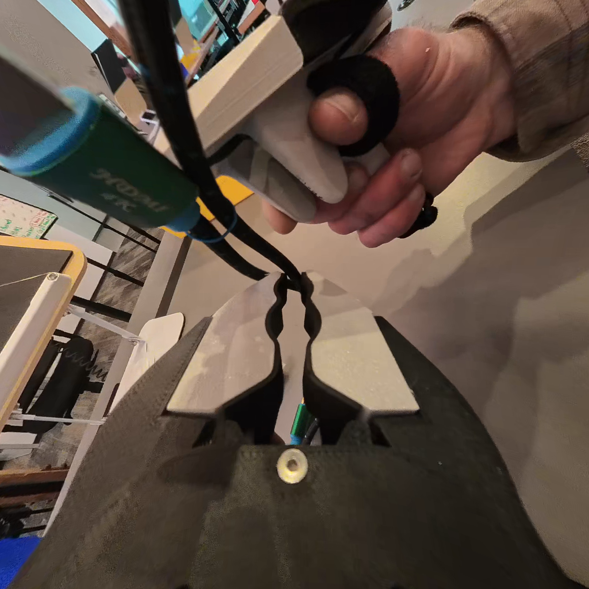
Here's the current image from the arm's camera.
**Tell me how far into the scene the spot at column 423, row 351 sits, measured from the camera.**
Around 0.191 meters.

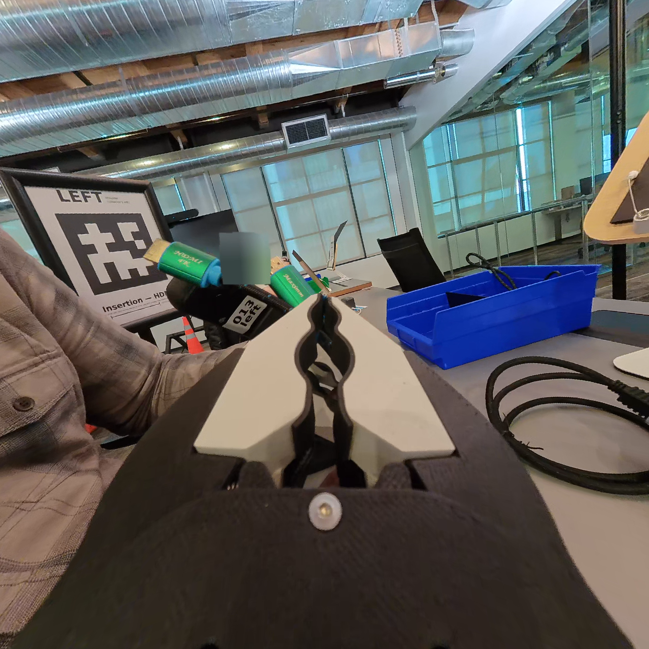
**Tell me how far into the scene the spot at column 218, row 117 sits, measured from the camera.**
Around 3.649 meters.

